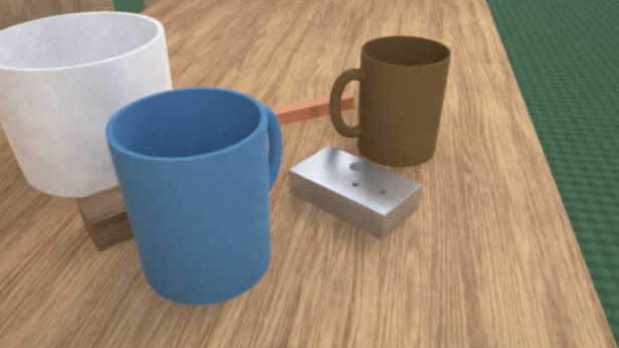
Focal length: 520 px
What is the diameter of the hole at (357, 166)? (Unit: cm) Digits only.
1.4

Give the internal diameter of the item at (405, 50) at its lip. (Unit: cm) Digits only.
7.2

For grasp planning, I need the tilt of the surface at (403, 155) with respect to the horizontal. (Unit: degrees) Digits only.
89

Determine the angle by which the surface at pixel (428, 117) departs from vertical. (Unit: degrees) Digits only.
1

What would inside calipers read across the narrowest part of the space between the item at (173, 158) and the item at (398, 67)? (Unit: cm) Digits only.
8.0

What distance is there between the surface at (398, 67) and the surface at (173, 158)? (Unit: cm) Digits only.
21.3

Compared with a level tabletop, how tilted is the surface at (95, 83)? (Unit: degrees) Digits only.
90

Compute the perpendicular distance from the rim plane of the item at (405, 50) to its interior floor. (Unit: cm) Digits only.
9.1

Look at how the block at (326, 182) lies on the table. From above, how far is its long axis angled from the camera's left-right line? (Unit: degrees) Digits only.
41

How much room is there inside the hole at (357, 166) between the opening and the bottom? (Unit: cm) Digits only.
0.4

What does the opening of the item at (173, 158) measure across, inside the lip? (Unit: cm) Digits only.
8.6

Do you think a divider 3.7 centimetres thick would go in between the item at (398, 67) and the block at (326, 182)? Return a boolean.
false

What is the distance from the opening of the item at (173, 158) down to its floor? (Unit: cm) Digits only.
10.3

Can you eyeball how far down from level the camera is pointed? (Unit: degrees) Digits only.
33

